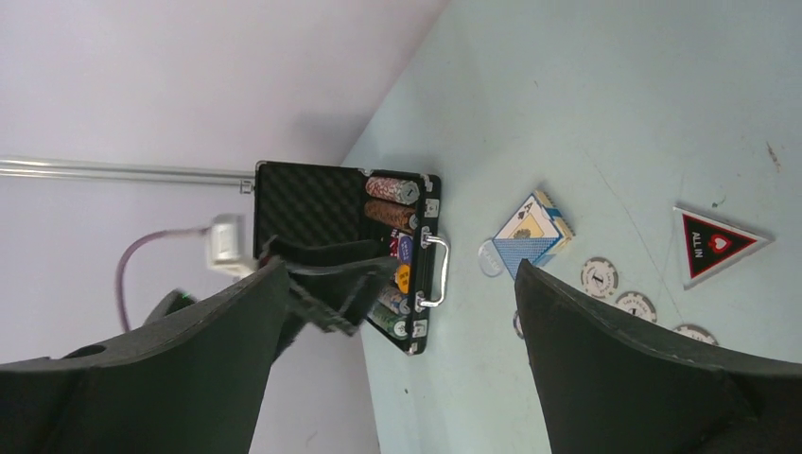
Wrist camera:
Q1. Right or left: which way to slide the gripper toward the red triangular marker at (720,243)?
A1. right

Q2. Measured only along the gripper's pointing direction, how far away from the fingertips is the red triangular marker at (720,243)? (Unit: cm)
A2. 10.9

